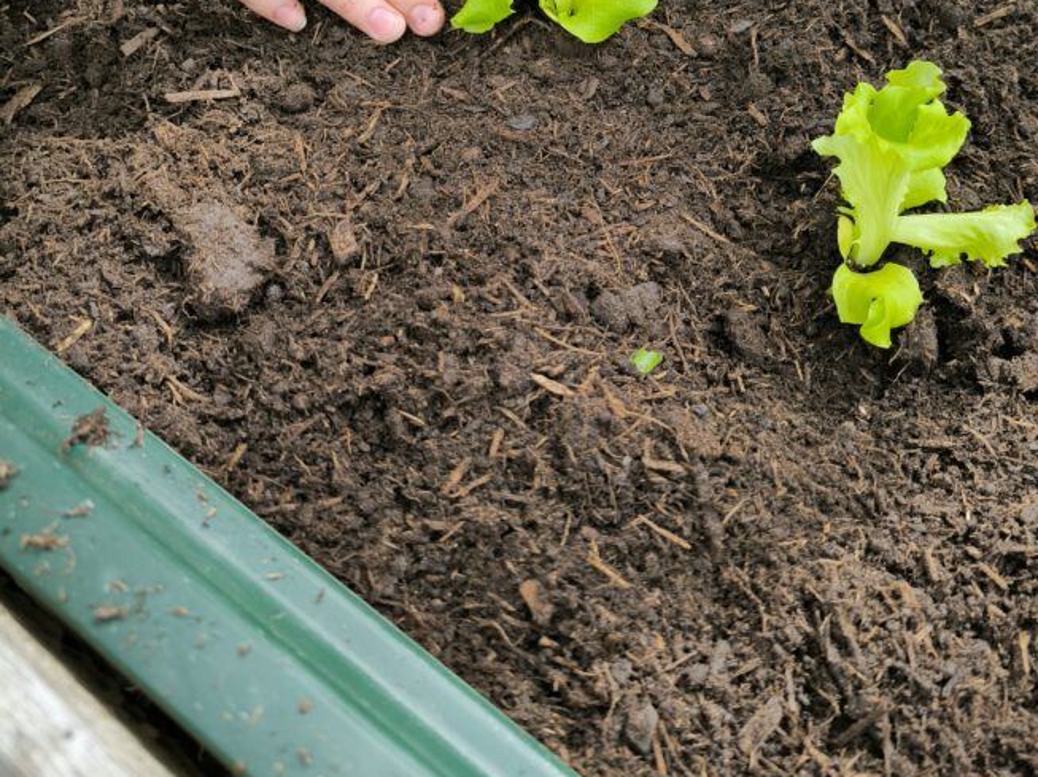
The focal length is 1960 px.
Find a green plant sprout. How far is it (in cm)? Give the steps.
Position in the image: (895, 185)
Edges: (886, 347), (905, 67)
Apparent size = √((905 - 886)² + (347 - 67)²) = 281 px
True size ≈ 9.0 cm
Distance from the camera = focal length · true size / apparent size = 1960 · 9.0 / 281 = 62.8 cm
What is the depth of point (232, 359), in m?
0.64
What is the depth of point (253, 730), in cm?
53.6
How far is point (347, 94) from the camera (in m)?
0.69
